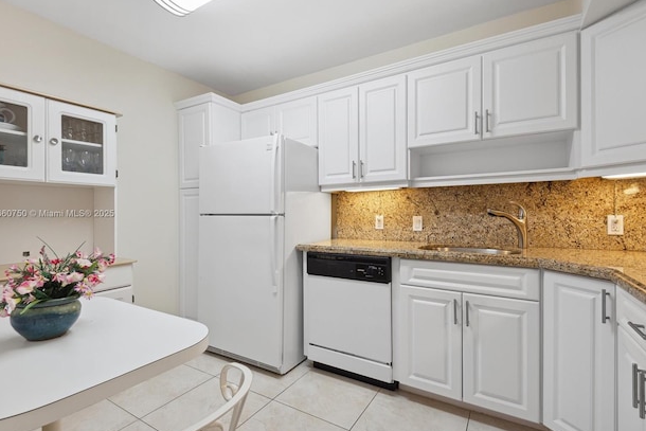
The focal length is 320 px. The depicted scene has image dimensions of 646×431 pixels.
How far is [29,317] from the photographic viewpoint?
0.99 m

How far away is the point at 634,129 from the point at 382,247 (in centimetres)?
145

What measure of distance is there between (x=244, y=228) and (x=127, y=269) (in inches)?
35.6

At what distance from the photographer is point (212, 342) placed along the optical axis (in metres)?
2.66

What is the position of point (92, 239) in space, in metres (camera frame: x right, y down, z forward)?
(-1.87, 0.20, 2.58)

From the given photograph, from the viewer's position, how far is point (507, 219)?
2.31m

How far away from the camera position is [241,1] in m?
2.13

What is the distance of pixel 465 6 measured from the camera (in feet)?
7.36

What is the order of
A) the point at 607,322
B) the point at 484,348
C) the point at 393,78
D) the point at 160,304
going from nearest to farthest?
the point at 607,322 → the point at 484,348 → the point at 393,78 → the point at 160,304

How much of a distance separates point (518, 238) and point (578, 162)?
0.61 m

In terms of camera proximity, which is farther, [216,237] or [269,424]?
[216,237]

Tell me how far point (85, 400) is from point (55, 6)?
8.71 feet

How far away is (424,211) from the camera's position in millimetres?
2626

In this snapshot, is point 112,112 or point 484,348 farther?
point 112,112

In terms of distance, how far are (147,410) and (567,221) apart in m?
2.92

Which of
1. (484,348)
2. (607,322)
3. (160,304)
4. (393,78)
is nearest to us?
(607,322)

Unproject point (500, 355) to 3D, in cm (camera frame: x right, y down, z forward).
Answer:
(98, 77, 179)

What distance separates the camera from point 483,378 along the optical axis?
72.1 inches

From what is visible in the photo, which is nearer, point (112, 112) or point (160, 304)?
point (112, 112)

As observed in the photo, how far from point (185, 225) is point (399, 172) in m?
2.09

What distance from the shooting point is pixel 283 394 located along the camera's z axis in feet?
6.97

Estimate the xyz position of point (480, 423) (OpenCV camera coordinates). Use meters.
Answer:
(0.89, 1.18, 1.84)

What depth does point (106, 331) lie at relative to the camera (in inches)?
44.1
